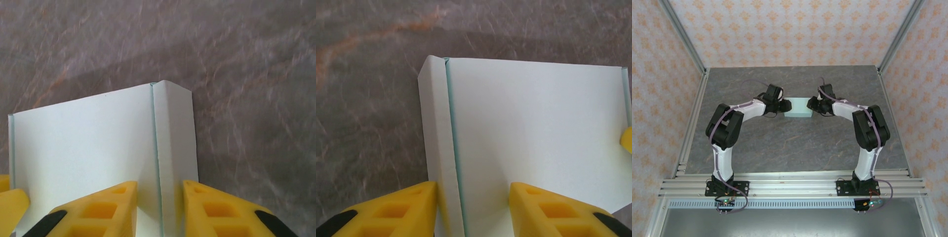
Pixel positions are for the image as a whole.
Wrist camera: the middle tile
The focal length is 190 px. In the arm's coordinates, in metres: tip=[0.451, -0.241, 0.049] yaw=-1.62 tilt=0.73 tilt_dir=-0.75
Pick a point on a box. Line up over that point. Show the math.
Box: at (533, 128)
Where the gripper would land: (474, 190)
Error right in the picture ~ 0.035 m
Error up in the picture ~ 0.030 m
Picture right, in the arm's axes = (cos(yaw), sin(yaw)) = (cos(-1.62), sin(-1.62)) = (-0.049, -0.999)
Picture up, in the arm's axes = (-sin(yaw), cos(yaw)) = (0.999, -0.049)
Move = error right * picture right + error up * picture up = 0.035 * (-0.049, -0.999) + 0.030 * (0.999, -0.049) = (0.028, -0.036) m
Goal = tip + move = (0.451, -0.241) + (0.028, -0.036) = (0.479, -0.277) m
Distance to move = sqrt(0.028**2 + (-0.036)**2) = 0.046 m
Lined up before moving (within 0.02 m)? 0.046 >= 0.02, so no
